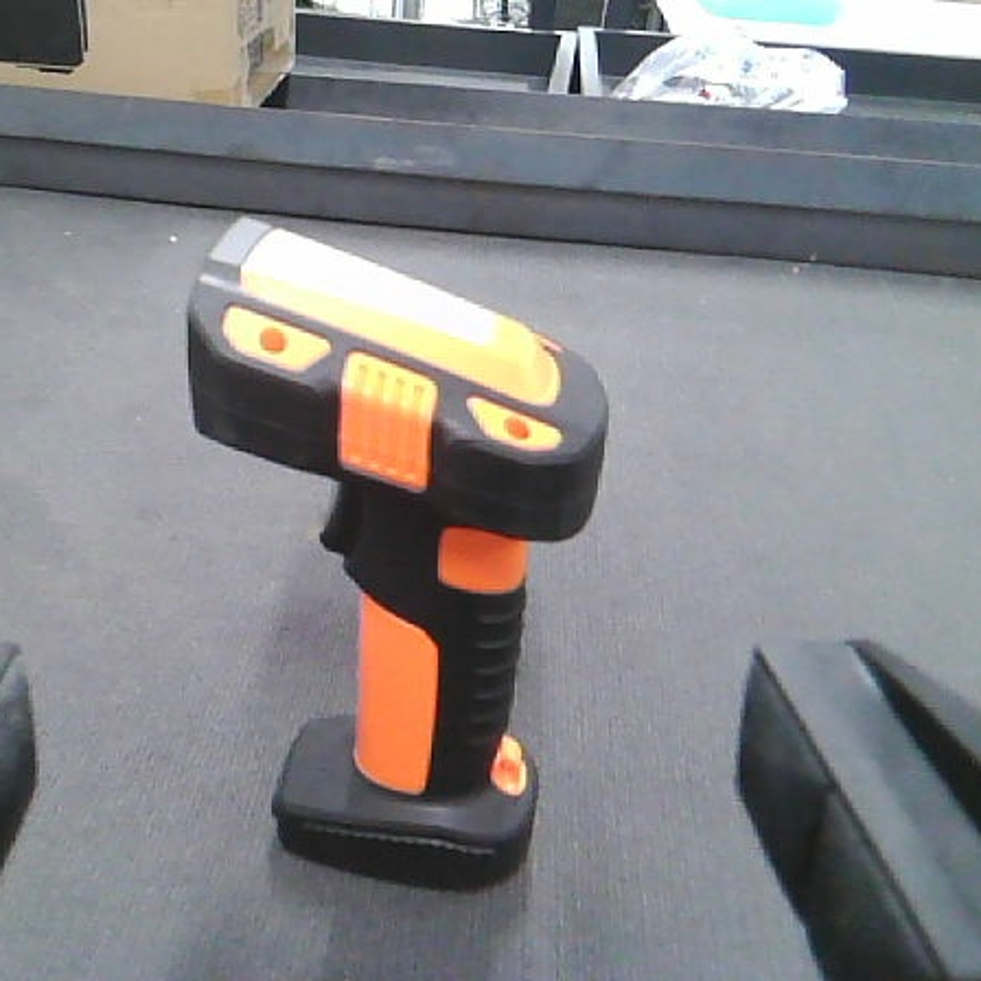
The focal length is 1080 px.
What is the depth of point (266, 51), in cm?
92.3
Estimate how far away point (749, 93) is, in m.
1.418
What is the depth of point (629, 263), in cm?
76.3
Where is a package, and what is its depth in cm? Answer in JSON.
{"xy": [708, 66], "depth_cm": 146.6}
